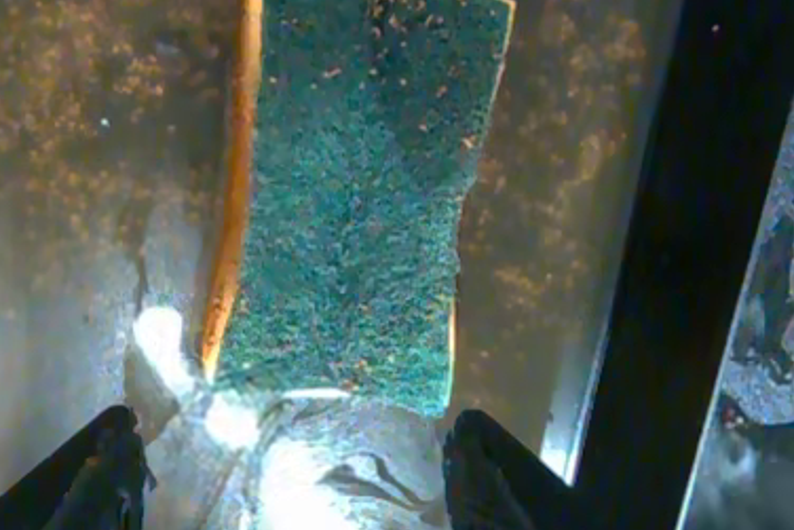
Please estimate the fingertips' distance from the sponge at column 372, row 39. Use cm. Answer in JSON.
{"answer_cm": 7.4}
